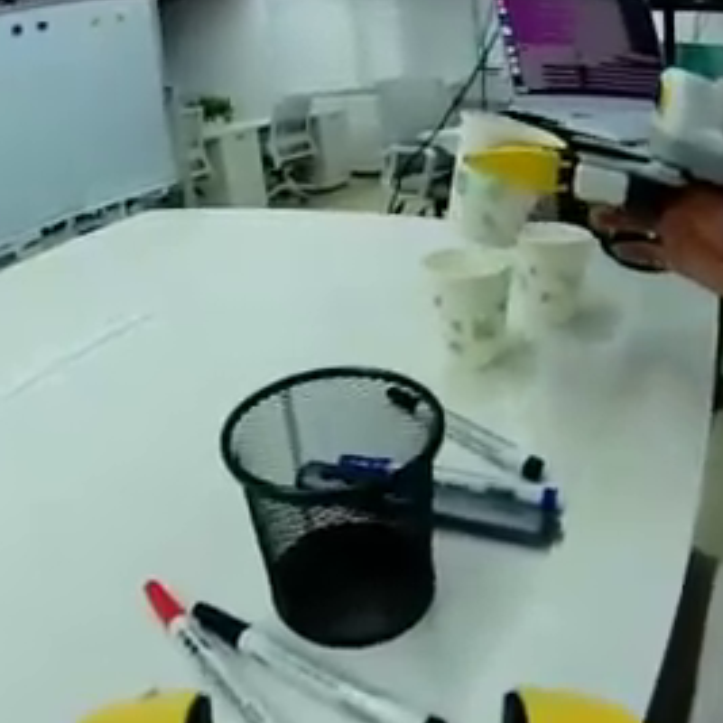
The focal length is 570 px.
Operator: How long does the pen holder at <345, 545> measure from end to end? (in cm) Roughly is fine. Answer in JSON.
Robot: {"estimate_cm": 13}
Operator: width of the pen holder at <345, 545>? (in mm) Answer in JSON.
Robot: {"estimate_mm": 70}
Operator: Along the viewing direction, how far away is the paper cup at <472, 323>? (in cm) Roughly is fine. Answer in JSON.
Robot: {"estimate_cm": 42}
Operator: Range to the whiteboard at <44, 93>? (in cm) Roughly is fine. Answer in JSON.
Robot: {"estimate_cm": 108}
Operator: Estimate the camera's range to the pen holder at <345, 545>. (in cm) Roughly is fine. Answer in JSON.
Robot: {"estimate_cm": 21}
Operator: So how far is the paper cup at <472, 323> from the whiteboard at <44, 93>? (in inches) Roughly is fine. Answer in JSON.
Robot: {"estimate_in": 52}
